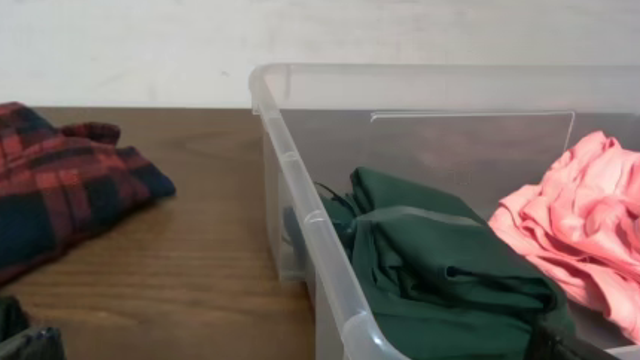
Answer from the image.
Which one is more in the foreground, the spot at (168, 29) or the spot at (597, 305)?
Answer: the spot at (597, 305)
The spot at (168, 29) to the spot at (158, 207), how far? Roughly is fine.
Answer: around 237 mm
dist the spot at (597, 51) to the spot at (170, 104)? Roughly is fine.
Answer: around 556 mm
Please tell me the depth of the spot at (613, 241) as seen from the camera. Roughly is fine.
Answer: around 330 mm
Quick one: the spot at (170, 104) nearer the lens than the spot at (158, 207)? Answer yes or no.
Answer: no
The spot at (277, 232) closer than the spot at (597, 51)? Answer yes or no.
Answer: yes
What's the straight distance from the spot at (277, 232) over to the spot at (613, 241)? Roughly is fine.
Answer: around 225 mm
